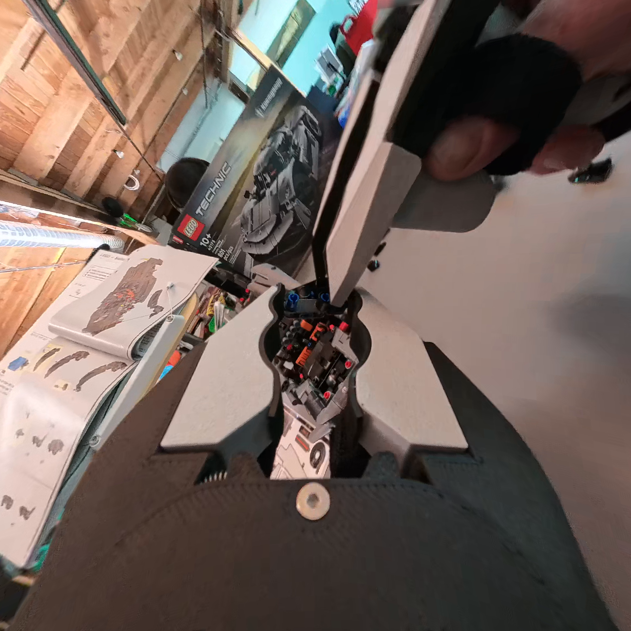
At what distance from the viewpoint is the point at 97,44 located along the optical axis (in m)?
3.336

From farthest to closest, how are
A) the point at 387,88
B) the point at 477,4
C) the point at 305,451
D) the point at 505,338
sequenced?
the point at 305,451 > the point at 505,338 > the point at 387,88 > the point at 477,4

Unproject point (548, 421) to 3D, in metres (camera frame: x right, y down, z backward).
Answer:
(0.118, 0.053, -0.137)

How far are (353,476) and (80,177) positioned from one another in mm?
6347

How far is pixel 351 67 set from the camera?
3133 millimetres

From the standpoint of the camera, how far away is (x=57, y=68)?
3.141 meters

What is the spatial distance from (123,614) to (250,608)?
18 millimetres

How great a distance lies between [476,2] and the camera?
0.066 m

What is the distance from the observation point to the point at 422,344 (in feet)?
0.302

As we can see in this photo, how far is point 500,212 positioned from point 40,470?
0.600 meters

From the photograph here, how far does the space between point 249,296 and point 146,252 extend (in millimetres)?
334

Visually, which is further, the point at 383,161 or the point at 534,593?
the point at 383,161

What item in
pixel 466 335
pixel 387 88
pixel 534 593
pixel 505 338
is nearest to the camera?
pixel 534 593

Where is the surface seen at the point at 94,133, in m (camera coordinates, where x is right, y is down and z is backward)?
(-3.636, -2.999, -4.405)

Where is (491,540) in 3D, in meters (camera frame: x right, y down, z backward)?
(0.029, 0.037, -0.045)

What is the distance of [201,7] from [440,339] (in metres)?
7.163

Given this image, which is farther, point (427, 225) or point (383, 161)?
point (427, 225)

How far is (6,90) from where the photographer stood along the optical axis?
2751 millimetres

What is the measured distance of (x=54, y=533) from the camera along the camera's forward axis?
0.049 meters

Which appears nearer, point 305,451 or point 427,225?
point 427,225

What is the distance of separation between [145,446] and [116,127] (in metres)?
6.421

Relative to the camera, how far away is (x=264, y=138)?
54.6 cm

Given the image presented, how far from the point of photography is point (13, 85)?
9.126 ft
